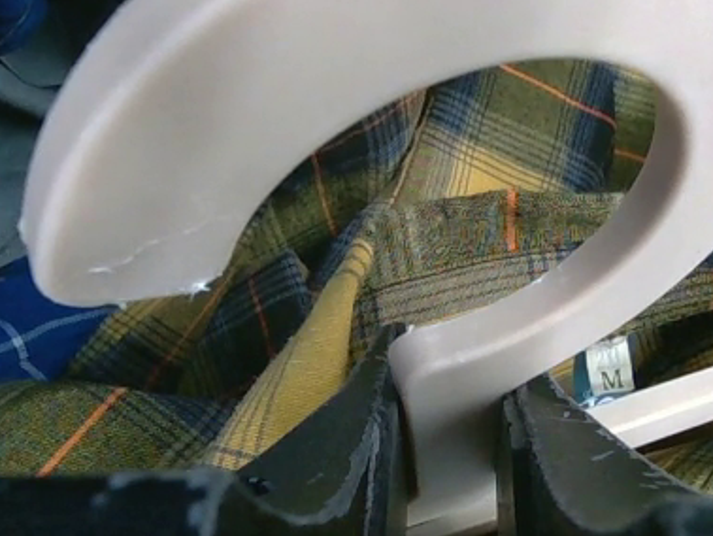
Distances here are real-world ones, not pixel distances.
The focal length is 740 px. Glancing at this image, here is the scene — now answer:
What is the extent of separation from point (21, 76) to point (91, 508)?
0.321 meters

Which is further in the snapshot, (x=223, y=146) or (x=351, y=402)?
(x=351, y=402)

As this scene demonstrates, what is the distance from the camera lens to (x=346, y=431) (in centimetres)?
9.5

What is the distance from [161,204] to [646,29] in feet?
0.170

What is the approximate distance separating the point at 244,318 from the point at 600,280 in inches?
7.27

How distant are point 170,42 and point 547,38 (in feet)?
0.113

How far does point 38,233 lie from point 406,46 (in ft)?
0.132

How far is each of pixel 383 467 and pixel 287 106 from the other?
4.5 cm

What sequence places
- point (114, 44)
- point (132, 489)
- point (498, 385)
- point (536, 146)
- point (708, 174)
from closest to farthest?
point (132, 489)
point (114, 44)
point (708, 174)
point (498, 385)
point (536, 146)

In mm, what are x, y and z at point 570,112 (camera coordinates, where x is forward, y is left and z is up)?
(315, -94, 69)

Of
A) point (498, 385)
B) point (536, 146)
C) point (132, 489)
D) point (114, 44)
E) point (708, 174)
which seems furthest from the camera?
point (536, 146)

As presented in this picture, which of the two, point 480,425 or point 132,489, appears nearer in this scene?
point 132,489

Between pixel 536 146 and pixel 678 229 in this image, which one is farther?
pixel 536 146

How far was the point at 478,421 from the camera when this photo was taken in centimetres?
12.1

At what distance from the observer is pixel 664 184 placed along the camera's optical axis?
0.094 metres

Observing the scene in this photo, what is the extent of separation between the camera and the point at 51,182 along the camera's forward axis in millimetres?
71

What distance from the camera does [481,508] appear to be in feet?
0.468

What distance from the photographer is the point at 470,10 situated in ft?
0.211

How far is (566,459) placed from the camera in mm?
82

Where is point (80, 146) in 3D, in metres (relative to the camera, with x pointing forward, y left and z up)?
(0.067, 0.024, 0.011)

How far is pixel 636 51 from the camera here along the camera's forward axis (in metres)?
0.073

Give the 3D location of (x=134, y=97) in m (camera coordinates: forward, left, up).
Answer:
(0.064, 0.018, 0.014)

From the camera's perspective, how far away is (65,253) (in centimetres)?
7.9
